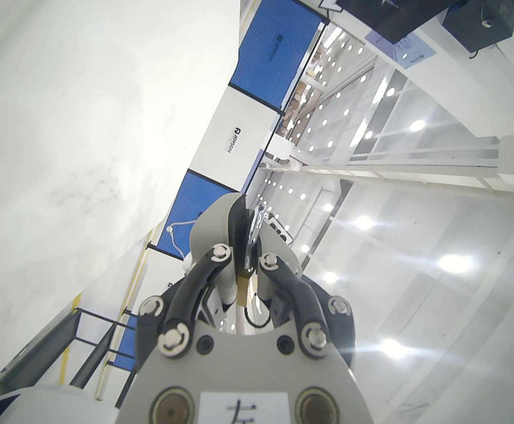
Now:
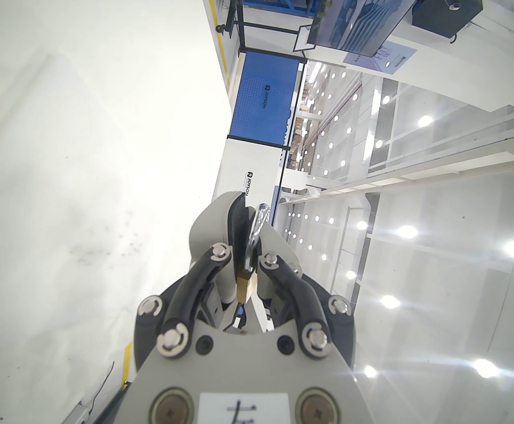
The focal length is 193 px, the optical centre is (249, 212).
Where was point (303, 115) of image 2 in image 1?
[308, 80]
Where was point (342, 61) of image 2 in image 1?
[363, 37]
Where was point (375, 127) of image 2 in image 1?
[371, 116]
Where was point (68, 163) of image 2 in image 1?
[61, 101]
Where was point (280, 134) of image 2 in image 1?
[279, 95]
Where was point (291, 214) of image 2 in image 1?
[268, 181]
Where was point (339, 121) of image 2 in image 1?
[340, 99]
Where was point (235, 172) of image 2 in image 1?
[224, 124]
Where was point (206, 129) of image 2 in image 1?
[208, 77]
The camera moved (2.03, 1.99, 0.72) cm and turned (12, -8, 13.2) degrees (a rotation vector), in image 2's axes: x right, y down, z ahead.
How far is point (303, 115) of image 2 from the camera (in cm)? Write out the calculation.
Same point in image 1: (308, 80)
Lens distortion: small
Corrected for the turn = (308, 80) rotated by (-12, 8, -13.2) degrees = (304, 117)
Parallax in y = 117 - 115 = 2 px, too small to triangulate
Estimated depth ~ 576.9 cm
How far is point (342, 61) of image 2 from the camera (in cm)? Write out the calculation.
Same point in image 1: (363, 37)
Lens distortion: too large to triangulate
Estimated depth ~ 276.7 cm
